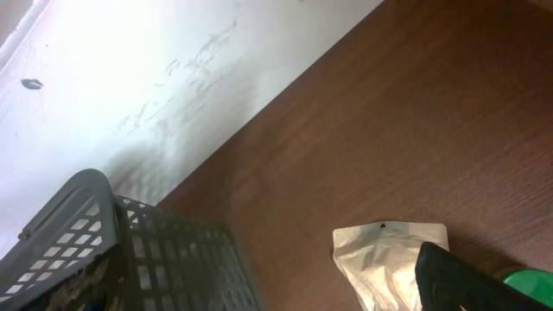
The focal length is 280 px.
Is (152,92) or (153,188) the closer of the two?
(152,92)

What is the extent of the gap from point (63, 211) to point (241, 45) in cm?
34.0

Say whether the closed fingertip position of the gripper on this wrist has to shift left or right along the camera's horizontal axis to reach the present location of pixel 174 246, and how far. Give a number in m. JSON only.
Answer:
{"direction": "left", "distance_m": 0.120}

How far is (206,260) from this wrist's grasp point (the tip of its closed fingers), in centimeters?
32.1

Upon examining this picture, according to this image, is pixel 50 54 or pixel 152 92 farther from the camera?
pixel 152 92

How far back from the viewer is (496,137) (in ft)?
1.19

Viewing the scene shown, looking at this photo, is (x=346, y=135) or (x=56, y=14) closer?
(x=56, y=14)

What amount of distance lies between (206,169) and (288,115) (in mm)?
218

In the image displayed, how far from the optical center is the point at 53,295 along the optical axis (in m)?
0.06

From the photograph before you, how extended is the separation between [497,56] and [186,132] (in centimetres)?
51.5

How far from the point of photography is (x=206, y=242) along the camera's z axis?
0.42m

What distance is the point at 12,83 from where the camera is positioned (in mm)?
351

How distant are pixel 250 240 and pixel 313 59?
14.32 inches

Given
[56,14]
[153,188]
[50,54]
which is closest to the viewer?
[56,14]

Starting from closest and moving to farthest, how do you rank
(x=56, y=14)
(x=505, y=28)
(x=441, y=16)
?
(x=56, y=14), (x=505, y=28), (x=441, y=16)

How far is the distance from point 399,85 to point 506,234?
0.25 m

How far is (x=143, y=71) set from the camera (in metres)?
0.41

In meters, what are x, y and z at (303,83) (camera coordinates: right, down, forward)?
(0.058, -0.139, 0.550)

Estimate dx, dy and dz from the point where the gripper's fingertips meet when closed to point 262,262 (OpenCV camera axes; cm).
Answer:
(-2.0, 15.2, 38.9)

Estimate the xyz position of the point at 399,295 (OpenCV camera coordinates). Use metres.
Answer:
(0.144, 0.161, 0.319)

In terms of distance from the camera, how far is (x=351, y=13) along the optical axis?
19.72 inches

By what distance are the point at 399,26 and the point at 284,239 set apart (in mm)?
415

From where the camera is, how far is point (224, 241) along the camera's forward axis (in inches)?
18.46

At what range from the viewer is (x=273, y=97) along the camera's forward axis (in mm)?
576

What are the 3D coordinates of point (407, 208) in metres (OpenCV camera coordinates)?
(0.188, 0.076, 0.393)

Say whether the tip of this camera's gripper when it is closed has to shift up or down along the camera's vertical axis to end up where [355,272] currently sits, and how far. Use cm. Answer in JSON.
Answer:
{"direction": "down", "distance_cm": 12.4}

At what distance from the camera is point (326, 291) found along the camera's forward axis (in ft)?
1.36
